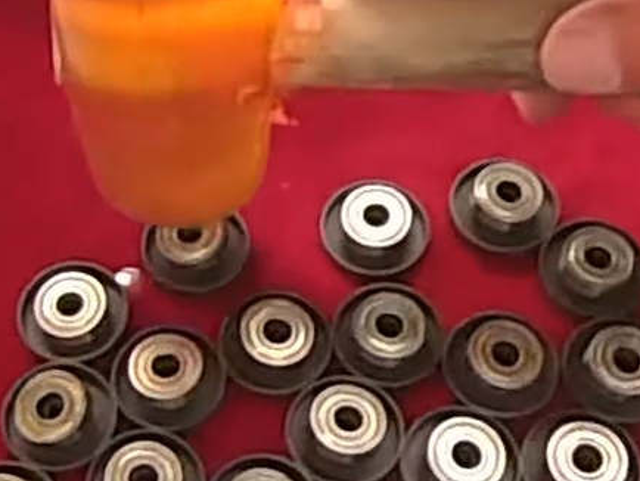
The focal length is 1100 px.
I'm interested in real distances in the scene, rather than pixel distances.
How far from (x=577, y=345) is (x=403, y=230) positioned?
62 millimetres

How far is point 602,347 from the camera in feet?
1.074

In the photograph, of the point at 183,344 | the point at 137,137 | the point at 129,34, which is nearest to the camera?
the point at 129,34

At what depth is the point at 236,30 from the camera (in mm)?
260

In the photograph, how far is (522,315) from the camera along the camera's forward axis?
0.345 m

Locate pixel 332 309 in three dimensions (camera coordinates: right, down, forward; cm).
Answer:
(0.4, 2.1, 34.0)

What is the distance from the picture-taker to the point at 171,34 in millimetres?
255

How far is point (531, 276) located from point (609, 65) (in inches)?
4.16

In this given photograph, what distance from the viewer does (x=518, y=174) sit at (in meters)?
0.354

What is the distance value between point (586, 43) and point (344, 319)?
115 millimetres

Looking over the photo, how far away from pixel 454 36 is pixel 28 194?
0.543ft

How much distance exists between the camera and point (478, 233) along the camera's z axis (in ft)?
1.157

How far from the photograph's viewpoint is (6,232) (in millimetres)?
358

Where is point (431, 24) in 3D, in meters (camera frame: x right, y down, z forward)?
(0.026, -0.051, 0.268)

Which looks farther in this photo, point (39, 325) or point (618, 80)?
point (39, 325)

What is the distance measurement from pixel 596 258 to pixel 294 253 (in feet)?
0.304

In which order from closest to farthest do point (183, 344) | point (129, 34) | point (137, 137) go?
point (129, 34) < point (137, 137) < point (183, 344)

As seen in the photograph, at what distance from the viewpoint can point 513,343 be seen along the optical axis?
0.325m

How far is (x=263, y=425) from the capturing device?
0.318 m

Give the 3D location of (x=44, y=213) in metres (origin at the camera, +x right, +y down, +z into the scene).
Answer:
(-0.092, -0.009, 0.362)

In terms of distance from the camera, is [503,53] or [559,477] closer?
[503,53]

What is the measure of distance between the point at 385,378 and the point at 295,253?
2.10 inches
